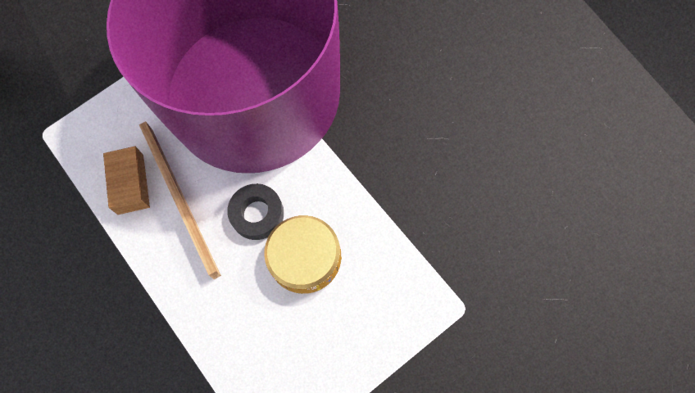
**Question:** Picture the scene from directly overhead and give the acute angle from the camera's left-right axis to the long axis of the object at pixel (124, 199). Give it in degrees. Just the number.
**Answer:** 78

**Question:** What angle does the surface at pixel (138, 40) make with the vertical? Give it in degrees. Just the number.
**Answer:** 3

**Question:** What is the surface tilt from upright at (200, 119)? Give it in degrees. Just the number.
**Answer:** 1

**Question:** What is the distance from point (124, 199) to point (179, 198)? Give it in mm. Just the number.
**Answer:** 65

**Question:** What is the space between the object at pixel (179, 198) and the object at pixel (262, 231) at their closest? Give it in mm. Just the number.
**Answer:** 37

